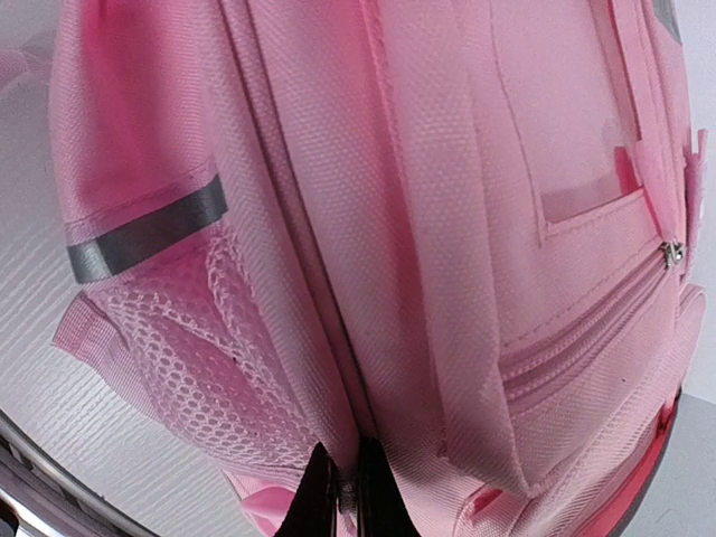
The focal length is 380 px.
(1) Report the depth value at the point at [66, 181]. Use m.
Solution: 0.113 m.
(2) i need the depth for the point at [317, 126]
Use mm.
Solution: 92 mm.
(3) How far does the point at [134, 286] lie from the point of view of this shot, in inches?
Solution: 4.6 in.
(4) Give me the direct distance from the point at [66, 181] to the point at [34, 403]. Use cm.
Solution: 11.3 cm.
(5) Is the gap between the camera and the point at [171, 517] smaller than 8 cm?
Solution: No.
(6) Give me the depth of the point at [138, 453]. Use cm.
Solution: 16.1 cm.
